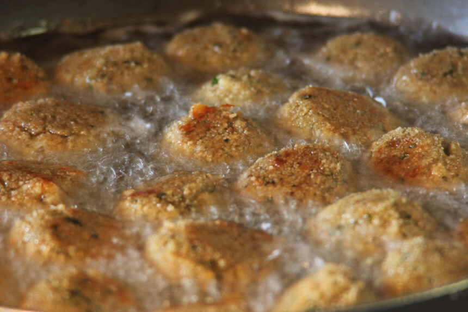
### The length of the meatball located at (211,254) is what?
Approx. 4.2 centimetres

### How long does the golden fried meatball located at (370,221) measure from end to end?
Approx. 4.4 centimetres

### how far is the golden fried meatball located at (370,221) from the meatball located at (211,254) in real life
Approx. 5.5 centimetres

